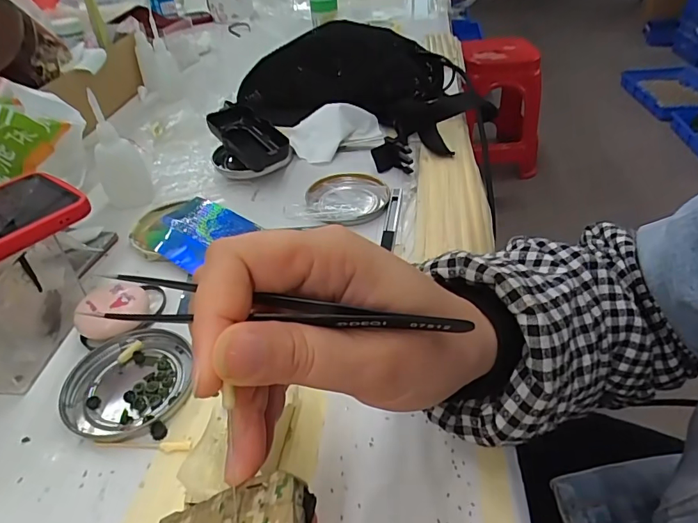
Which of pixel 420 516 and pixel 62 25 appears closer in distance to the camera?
pixel 420 516

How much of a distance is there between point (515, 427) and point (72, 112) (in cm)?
49.9

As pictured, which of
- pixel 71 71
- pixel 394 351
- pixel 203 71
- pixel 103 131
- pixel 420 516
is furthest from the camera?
pixel 203 71

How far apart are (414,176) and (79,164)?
13.34 inches

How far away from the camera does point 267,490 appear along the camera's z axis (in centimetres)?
13.5

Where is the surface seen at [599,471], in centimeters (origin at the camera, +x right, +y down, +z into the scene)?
(21.0, 17.6, 38.1)

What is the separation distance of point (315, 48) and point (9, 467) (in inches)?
20.49

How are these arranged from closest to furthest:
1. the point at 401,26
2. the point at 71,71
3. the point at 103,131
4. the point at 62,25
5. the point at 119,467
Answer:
the point at 119,467 → the point at 103,131 → the point at 71,71 → the point at 62,25 → the point at 401,26

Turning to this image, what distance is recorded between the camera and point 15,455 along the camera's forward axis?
0.261m

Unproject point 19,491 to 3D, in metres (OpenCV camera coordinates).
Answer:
(-0.178, 0.124, 0.246)

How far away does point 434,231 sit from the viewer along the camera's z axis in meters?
0.385

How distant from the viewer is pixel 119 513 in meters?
0.234

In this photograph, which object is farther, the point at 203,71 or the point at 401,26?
the point at 401,26

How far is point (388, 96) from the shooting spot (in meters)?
0.588

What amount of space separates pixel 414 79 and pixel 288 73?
0.172 metres

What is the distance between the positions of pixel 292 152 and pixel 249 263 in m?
0.396

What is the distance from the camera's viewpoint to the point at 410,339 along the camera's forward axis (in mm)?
157

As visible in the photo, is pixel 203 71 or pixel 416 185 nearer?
pixel 416 185

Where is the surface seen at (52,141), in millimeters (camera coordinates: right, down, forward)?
(-270, -109, 413)

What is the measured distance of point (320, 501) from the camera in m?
0.233

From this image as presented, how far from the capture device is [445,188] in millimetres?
437

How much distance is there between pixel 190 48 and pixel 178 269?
62.2cm

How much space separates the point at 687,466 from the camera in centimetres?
28.2
